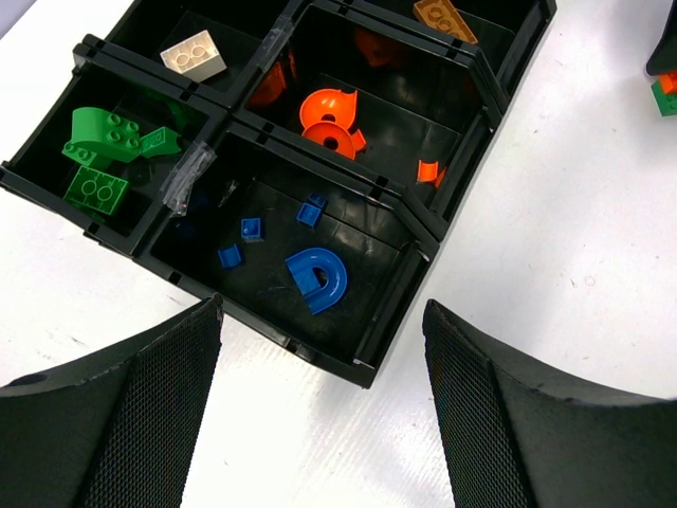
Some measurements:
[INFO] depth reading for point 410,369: 32.4cm
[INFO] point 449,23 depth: 38.1cm
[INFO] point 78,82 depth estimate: 34.8cm
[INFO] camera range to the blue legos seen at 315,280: 32.0cm
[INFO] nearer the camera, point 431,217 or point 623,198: Point 431,217
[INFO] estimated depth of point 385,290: 30.3cm
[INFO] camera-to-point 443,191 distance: 31.4cm
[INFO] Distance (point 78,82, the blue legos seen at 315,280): 26.5cm
